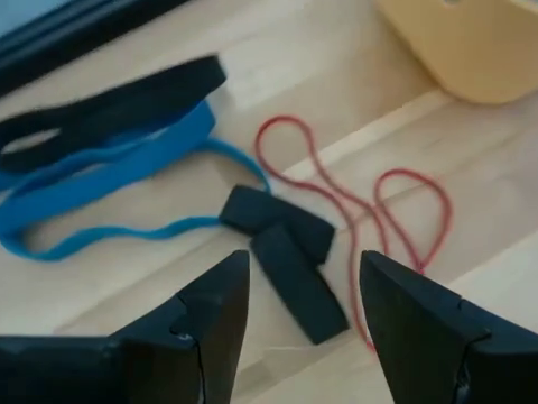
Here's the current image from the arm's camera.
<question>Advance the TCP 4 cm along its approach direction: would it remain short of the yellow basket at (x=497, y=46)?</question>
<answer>yes</answer>
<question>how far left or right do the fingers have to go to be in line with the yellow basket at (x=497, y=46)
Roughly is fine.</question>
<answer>right: 9 cm</answer>
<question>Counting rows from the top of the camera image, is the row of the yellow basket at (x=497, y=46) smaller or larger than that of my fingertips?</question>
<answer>smaller</answer>
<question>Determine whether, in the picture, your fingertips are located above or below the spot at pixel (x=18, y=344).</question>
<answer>above</answer>
